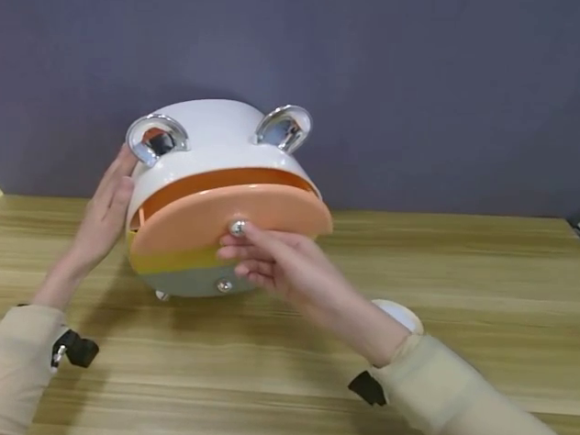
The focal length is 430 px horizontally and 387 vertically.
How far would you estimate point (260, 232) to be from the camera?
0.399 meters

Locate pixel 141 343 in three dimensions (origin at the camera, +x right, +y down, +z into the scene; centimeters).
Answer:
(-18.8, 18.2, 52.3)

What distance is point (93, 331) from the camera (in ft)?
1.704

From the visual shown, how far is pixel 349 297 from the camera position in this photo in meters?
0.377

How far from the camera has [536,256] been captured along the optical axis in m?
0.751

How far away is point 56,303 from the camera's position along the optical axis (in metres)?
0.393

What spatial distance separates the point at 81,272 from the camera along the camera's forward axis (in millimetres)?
423

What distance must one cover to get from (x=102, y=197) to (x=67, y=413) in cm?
27.4

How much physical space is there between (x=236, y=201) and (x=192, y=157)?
0.077m

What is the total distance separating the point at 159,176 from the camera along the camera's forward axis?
0.439m

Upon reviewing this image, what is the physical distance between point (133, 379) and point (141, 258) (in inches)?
6.99

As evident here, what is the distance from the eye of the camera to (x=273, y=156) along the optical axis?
476 mm

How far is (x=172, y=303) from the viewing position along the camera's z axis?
1.888ft

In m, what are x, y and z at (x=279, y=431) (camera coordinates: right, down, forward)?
(-0.011, 0.258, 0.470)

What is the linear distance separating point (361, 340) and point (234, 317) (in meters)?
0.243

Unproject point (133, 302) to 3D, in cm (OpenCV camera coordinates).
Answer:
(-21.6, 13.3, 56.7)
